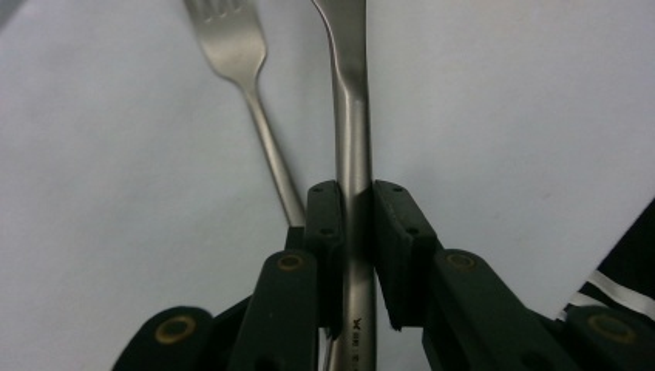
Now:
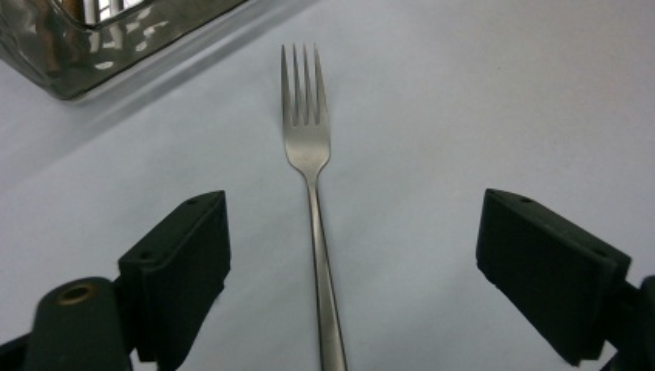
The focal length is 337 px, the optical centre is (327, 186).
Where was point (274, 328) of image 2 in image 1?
[251, 276]
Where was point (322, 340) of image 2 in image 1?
hidden
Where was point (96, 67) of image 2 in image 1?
out of view
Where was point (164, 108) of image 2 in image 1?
[20, 34]
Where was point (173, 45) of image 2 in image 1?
out of view
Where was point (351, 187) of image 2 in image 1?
[304, 86]
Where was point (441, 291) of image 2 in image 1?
[438, 189]
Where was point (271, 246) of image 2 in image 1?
[221, 185]
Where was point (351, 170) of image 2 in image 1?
[299, 63]
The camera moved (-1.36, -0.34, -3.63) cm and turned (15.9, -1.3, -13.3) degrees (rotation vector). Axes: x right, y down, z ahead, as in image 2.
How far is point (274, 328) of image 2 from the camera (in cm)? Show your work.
Same point in image 1: (251, 276)
Lens distortion: small
Without the rotation = (251, 276) rotated by (-15.9, 1.3, 13.3) degrees = (218, 363)
Disparity in x = 218 - 274 = -56 px
Pixels from centre = 218 - 327 = -109 px
Depth = (focal length * move right - pixels from centre * move ahead) / disparity = (337 * (-1.36) - (-109) * (-3.63)) / (-56) = (-458.32 - 395.67) / (-56) = -853.99 / (-56) = 15.2 cm
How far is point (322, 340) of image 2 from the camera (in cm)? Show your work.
Same point in image 1: hidden, so can't triangulate
Depth: about 15.2 cm
